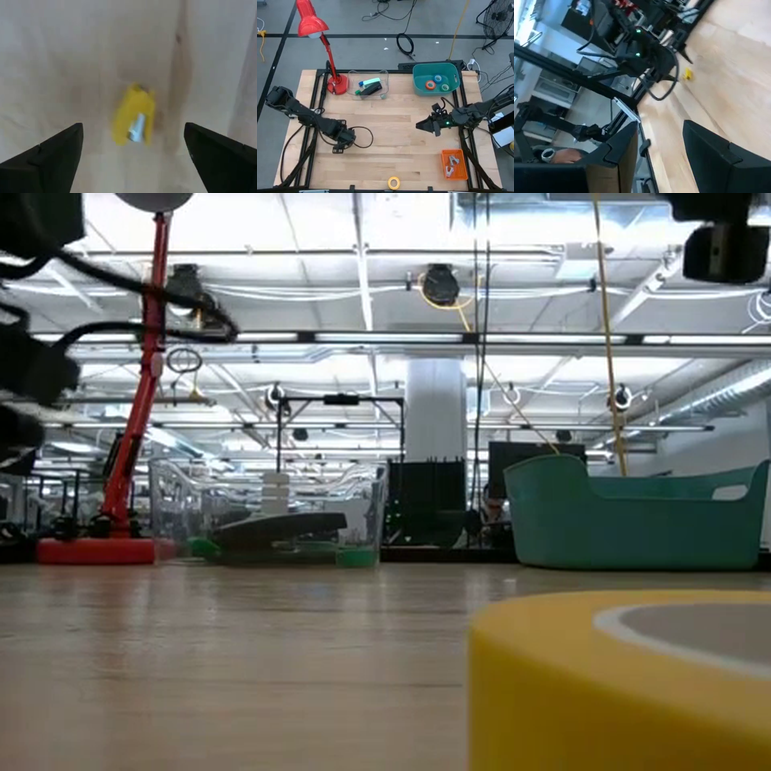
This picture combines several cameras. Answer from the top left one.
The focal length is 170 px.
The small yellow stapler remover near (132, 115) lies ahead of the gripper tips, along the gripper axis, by 7 mm.
